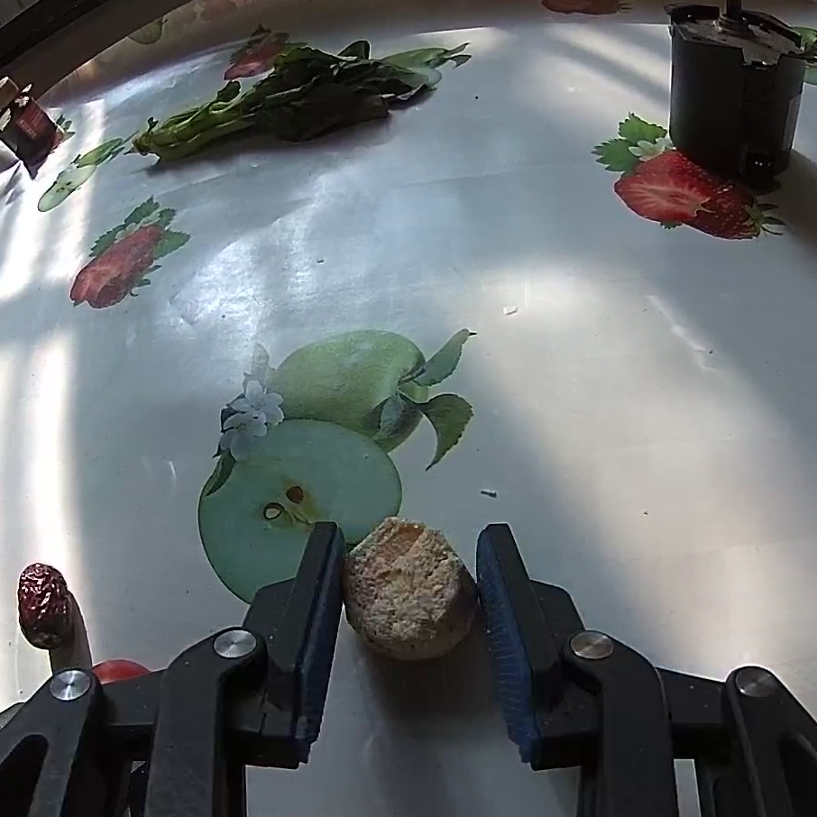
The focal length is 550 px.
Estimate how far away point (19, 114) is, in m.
0.421
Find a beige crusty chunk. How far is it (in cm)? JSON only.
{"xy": [411, 601], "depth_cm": 10.5}
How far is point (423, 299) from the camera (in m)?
0.181
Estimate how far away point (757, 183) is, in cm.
17.8
